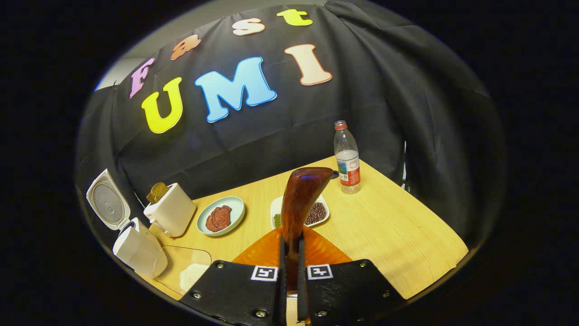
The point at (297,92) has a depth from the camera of 61.5 cm.
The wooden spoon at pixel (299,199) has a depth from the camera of 8.8 cm.
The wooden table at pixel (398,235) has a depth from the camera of 19.5 cm.
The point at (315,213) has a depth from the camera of 33.5 cm.
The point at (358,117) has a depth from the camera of 64.2 cm.
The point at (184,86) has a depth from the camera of 52.4 cm.
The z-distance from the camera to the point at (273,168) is 74.4 cm.
